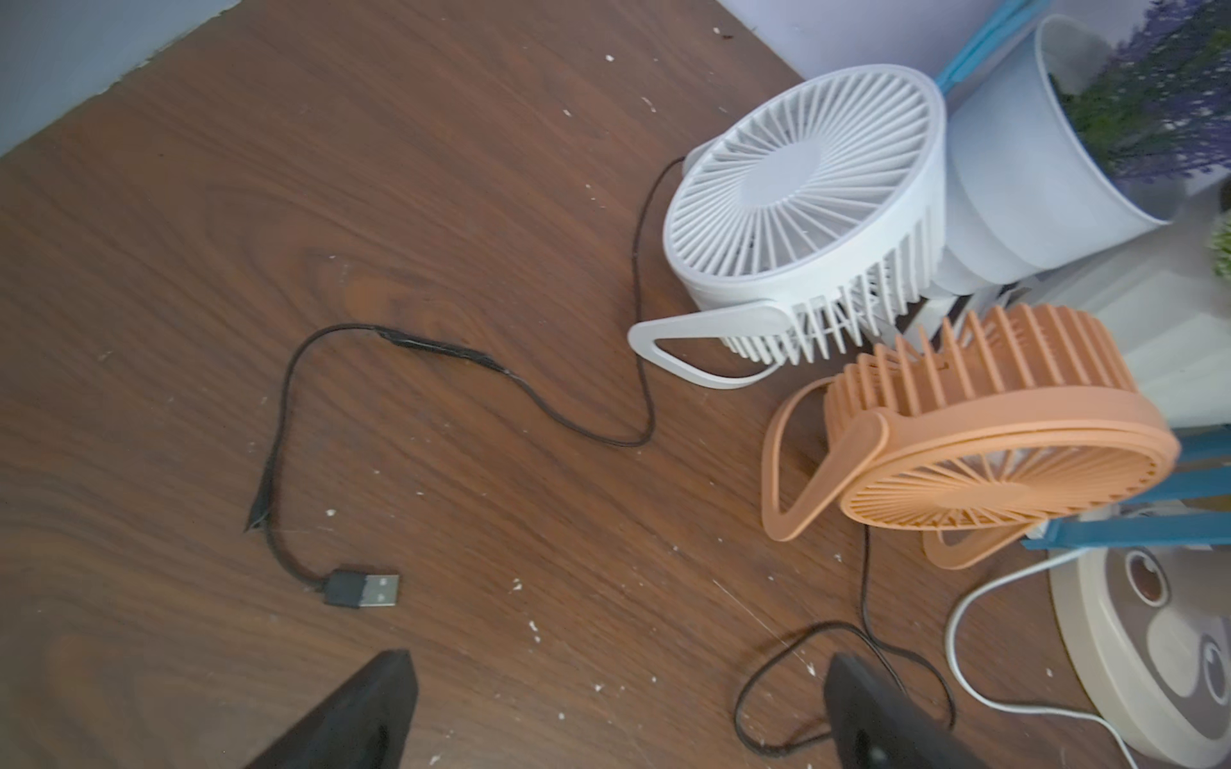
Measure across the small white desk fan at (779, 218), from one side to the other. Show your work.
True size: about 14.5 cm
Opposite edges: (680, 186), (934, 268)
Size in pixels = sqrt((934 - 680)^2 + (268 - 186)^2) = 267 px
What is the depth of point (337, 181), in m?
0.236
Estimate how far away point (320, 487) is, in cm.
19.4
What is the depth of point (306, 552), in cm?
18.6
